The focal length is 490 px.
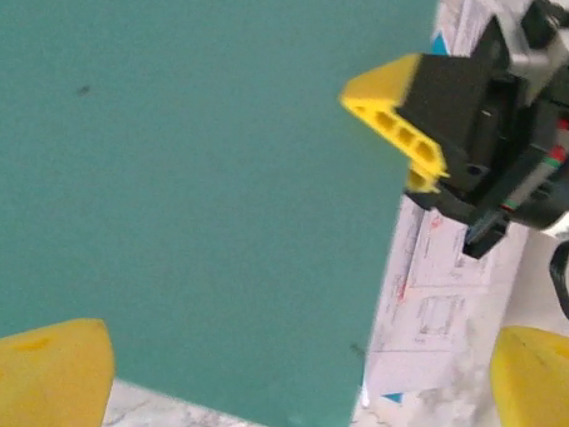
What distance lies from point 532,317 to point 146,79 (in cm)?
63.1

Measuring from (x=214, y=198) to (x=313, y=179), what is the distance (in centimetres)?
4.6

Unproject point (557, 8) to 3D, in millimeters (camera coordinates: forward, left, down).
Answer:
(254, -147, -111)

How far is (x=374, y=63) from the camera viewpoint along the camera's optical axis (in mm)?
248

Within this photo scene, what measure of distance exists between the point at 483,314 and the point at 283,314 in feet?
1.575

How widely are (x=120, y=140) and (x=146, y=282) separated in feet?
0.181

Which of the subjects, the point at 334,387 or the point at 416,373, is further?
the point at 416,373

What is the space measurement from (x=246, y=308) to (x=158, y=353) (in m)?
0.036

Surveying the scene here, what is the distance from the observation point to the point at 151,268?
18.4 cm

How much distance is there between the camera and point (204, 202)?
0.197m

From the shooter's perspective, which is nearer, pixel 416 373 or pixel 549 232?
pixel 549 232

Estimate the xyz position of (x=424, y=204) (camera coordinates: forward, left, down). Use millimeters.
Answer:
(240, -69, -4)

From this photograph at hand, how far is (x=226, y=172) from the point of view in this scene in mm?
203

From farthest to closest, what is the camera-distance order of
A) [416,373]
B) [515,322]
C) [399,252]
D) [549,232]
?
[515,322]
[416,373]
[399,252]
[549,232]

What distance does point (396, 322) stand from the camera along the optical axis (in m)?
0.451

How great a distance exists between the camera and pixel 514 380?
85 mm

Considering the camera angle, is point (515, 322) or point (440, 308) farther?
point (515, 322)

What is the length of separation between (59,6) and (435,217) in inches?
14.59

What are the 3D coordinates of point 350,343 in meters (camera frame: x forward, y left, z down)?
(0.207, -0.028, 0.054)

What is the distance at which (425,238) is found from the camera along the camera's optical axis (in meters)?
0.458

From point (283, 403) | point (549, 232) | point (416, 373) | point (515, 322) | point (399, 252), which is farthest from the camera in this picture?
point (515, 322)

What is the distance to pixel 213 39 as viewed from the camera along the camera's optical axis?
21.3 cm

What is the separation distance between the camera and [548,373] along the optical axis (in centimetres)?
7.4
